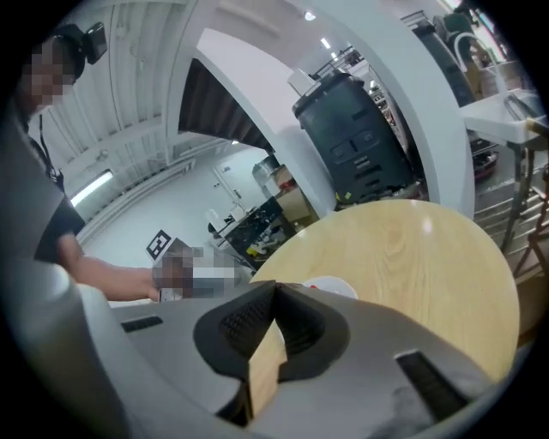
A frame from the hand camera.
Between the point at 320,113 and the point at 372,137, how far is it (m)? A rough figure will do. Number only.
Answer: 0.37
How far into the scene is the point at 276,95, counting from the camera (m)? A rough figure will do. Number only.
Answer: 1.05
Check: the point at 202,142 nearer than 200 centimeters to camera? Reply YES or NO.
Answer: NO
